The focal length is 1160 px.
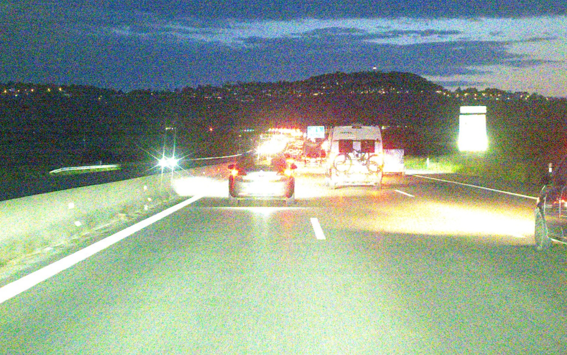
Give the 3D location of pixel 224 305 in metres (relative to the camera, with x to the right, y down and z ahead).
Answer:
(-0.59, 1.27, 11.62)

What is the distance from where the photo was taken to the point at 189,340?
31.0 feet

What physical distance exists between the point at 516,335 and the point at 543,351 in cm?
88

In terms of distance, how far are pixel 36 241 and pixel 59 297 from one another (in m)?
4.33

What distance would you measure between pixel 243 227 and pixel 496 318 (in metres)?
12.7

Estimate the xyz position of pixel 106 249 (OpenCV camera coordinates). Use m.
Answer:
(-2.73, 1.10, 17.96)

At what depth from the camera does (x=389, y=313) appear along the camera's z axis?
437 inches

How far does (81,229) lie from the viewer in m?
19.8

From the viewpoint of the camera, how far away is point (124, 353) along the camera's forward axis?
29.1 ft

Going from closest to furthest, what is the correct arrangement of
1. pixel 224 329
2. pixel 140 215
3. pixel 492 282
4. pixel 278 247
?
pixel 224 329
pixel 492 282
pixel 278 247
pixel 140 215

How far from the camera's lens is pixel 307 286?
13.3 metres

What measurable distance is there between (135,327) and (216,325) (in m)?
0.72

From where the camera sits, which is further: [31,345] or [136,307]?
[136,307]

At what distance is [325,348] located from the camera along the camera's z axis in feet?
29.9

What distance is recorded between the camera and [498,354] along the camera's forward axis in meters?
8.95

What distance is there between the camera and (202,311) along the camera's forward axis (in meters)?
11.1

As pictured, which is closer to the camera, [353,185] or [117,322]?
[117,322]

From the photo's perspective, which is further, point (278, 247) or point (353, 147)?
point (353, 147)

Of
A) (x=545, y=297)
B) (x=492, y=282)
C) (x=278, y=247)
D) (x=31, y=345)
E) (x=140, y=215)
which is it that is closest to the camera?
(x=31, y=345)

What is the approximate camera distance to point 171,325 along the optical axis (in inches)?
410

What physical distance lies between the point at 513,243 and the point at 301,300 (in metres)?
8.10

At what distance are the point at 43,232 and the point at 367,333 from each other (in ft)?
28.1

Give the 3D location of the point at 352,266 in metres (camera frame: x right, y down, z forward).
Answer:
(0.93, 1.19, 15.63)
